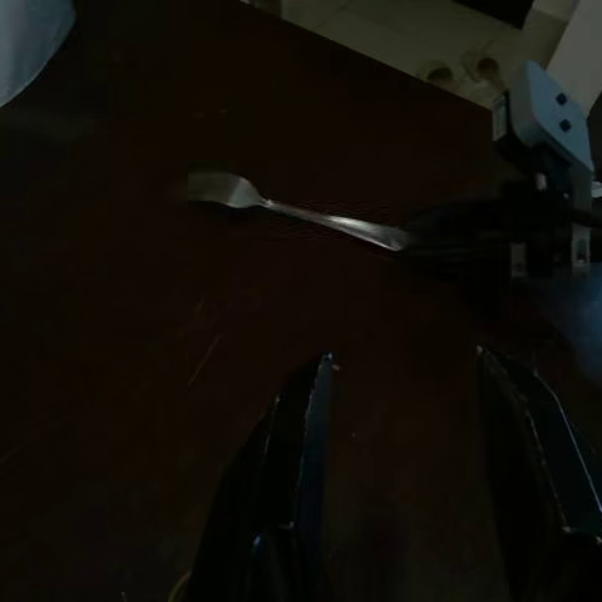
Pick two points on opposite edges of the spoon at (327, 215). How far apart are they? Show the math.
Physical size: about 15.3 cm
Edges: (188, 181), (411, 236)
Size in pixels = sqrt((411 - 188)^2 + (236 - 181)^2) = 230 px
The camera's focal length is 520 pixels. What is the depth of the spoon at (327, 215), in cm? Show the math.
Depth = focal length * physical size / size in pixels = 520 * 15.3 / 230 = 34.6 cm
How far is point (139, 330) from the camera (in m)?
0.271
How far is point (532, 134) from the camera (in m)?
0.244
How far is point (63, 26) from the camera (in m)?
0.410
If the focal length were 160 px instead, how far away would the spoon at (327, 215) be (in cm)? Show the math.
Depth = focal length * physical size / size in pixels = 160 * 15.3 / 230 = 10.6 cm
